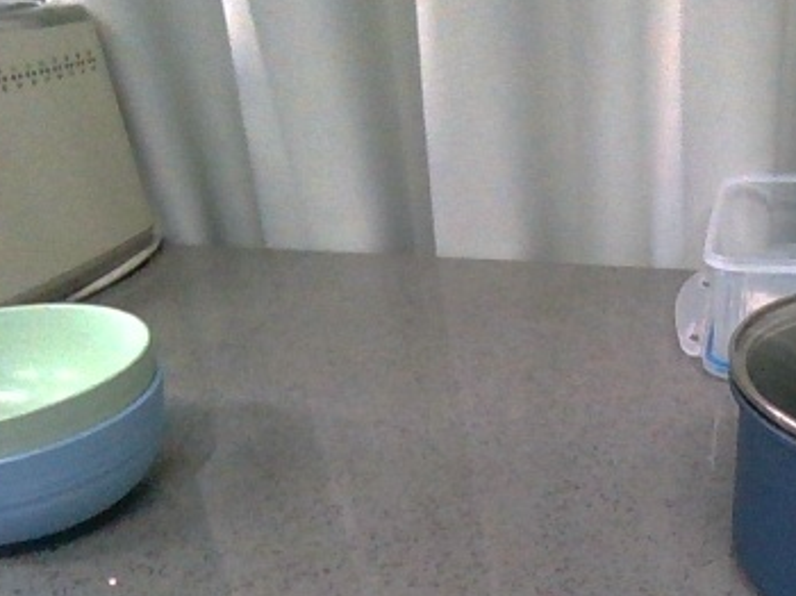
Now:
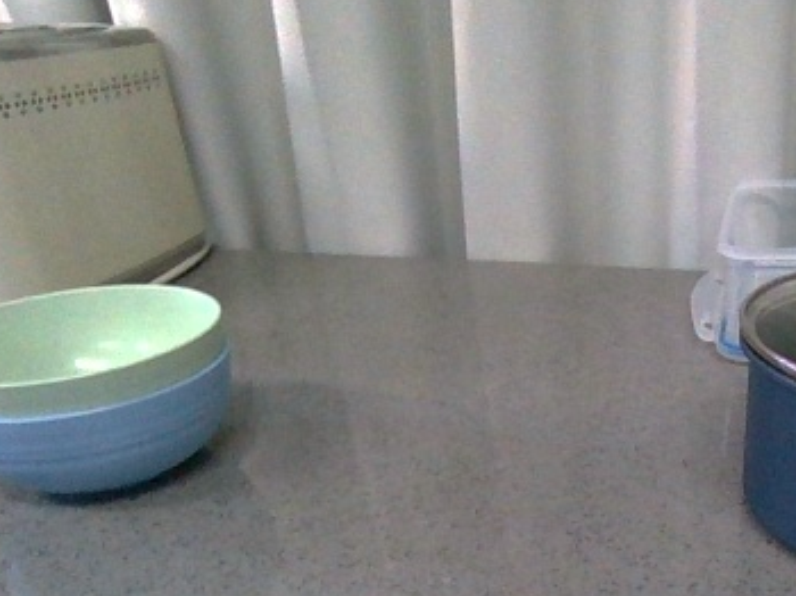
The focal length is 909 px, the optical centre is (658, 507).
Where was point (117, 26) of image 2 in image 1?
[47, 2]
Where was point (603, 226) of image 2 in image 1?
[582, 221]
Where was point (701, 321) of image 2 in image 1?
[686, 332]
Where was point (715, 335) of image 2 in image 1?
[701, 349]
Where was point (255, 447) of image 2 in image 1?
[195, 485]
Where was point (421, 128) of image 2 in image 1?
[386, 115]
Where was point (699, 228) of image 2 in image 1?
[684, 223]
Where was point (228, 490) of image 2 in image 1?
[162, 538]
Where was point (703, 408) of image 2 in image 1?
[689, 435]
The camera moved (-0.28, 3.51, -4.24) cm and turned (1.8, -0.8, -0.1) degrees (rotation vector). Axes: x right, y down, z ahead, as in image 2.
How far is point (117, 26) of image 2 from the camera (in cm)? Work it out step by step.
Match in image 1: (47, 2)
Lens distortion: too large to triangulate
Depth ~ 72.8 cm
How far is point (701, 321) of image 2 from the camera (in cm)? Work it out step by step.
Match in image 1: (686, 332)
Lens distortion: small
Corrected for the turn = (686, 332) rotated by (-1.8, 0.8, 0.1) degrees = (699, 361)
Parallax in y = 361 - 321 = 40 px
Pixels from centre = 361 - 507 = -146 px
Depth = (focal length * move down - pixels from centre * move ahead) / parallax = (909 * 3.51 - (-146) * (-4.24)) / 40 = (3190.59 - 619.04) / 40 = 2571.55 / 40 = 64.3 cm
